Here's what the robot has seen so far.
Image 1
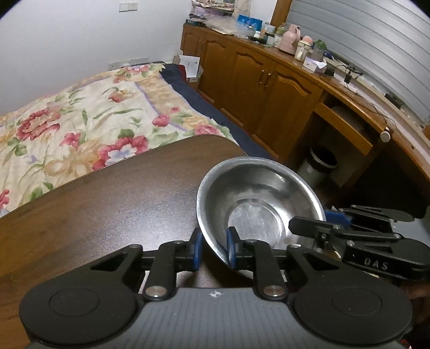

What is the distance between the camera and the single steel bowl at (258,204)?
21.8 cm from the camera.
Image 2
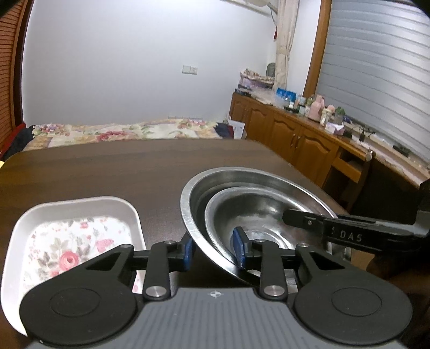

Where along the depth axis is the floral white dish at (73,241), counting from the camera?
16.3 cm, roughly.
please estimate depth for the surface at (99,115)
177.6 cm from the camera.
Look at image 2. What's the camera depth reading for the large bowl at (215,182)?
Looks like 20.5 cm.
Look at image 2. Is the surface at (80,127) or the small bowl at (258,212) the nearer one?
Going with the small bowl at (258,212).
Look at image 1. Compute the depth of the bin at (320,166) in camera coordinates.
Approximately 125.7 cm.
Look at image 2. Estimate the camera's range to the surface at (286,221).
Roughly 19.9 cm from the viewpoint.
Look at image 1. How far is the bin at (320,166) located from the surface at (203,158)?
That's roughly 124.7 cm.
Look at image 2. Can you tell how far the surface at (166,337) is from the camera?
The depth is 4.1 cm.
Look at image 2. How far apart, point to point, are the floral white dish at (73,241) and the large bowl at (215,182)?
Somewhere around 16.5 cm.
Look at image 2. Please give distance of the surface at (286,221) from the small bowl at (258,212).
That's roughly 3.5 cm.
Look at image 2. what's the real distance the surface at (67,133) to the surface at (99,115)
That's roughly 90.6 cm.
